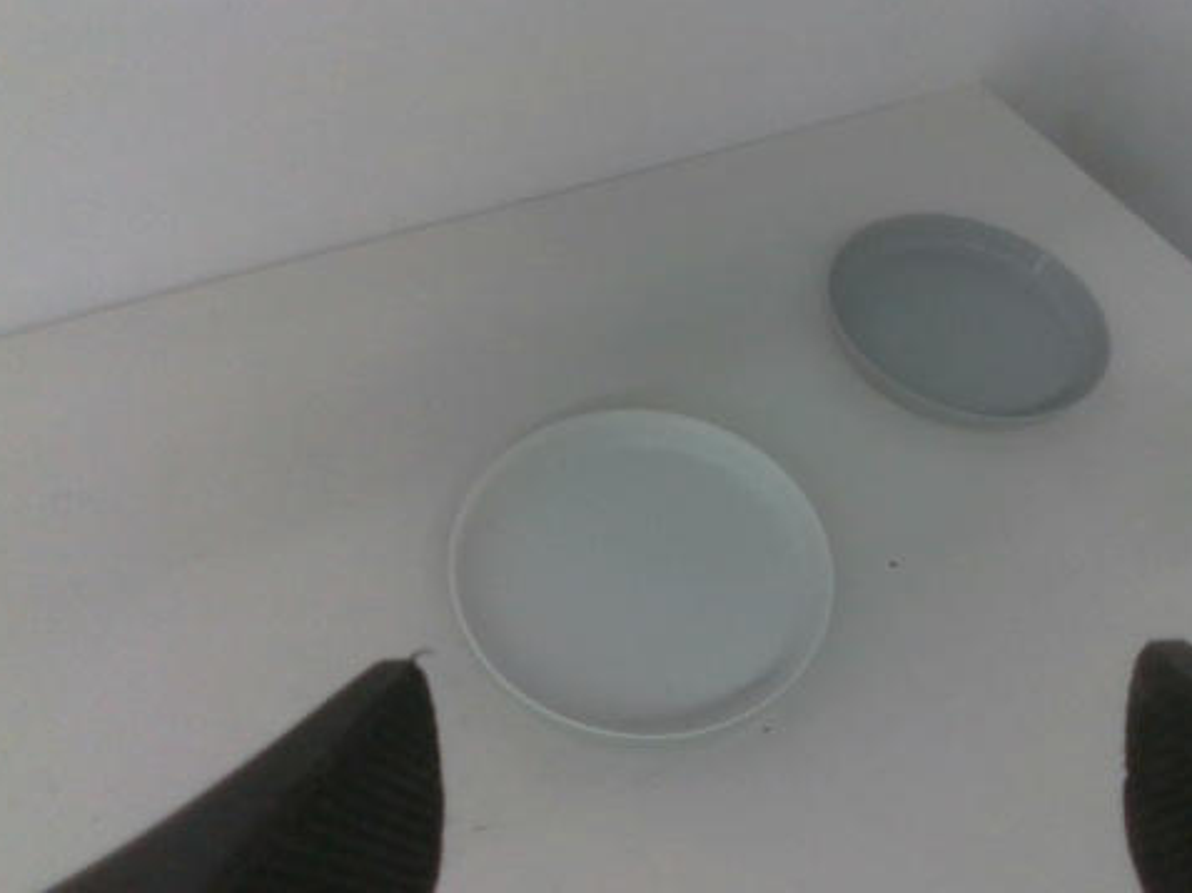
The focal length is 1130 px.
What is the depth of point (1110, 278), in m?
0.814
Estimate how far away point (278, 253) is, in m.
0.678
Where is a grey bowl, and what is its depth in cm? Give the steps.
Location: (971, 323)
Opposite edges: (832, 277), (1104, 368)
Size in the image = √((1104 − 832)² + (368 − 277)²) = 287 px
Actual size ≈ 18.6 cm
Distance from the camera = focal length × actual size ÷ size in the image = 1130 × 18.6 ÷ 287 = 73.2 cm
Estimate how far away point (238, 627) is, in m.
0.528
